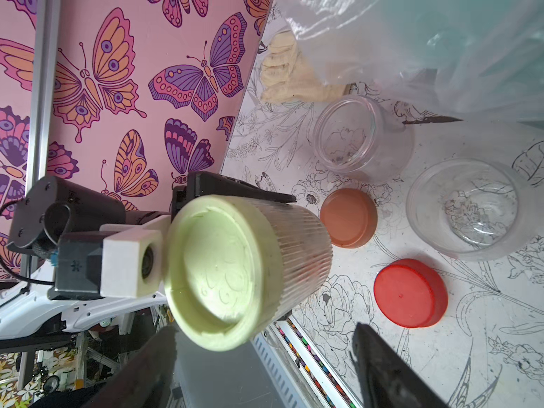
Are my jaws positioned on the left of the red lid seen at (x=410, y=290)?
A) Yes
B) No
A) Yes
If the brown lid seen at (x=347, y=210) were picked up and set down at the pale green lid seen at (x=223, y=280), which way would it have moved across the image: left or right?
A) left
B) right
A) left
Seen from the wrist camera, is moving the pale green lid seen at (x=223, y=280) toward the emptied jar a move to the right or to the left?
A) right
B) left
A) right
